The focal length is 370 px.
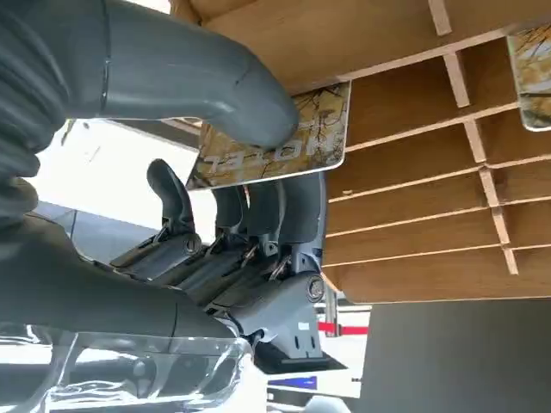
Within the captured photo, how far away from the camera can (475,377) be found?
24.4 cm

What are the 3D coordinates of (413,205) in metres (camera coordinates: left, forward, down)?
(-0.066, 0.174, -0.001)

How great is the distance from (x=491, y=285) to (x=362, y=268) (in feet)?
0.237

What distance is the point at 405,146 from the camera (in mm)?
163

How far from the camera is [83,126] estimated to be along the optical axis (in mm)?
262

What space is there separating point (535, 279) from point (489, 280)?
0.020 m

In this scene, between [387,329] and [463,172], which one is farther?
[387,329]

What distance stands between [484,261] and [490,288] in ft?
0.047

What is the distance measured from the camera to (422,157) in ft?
0.514

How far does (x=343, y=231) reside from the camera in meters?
0.194

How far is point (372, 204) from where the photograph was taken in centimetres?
18.7

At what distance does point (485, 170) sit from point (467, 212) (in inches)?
1.59

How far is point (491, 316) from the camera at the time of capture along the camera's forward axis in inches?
10.21

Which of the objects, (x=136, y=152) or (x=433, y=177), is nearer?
(x=433, y=177)

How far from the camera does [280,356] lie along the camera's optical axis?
4.739ft

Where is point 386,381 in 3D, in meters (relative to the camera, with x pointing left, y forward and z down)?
(-0.085, 0.278, 0.134)

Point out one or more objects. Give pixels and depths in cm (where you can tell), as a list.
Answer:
- rack [443,198]: 16.6 cm
- gold-patterned card [297,138]
